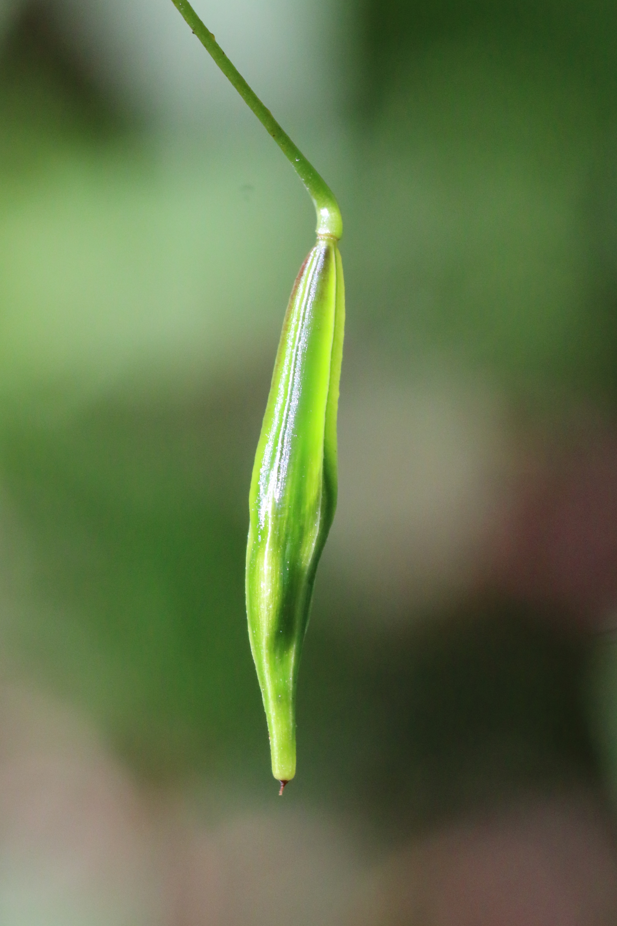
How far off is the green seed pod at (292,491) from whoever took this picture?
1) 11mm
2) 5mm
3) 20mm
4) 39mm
4
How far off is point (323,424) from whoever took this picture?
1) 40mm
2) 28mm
1
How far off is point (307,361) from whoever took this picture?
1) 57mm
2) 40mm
2
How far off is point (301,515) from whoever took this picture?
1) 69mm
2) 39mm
2
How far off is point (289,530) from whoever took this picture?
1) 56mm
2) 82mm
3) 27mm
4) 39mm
4
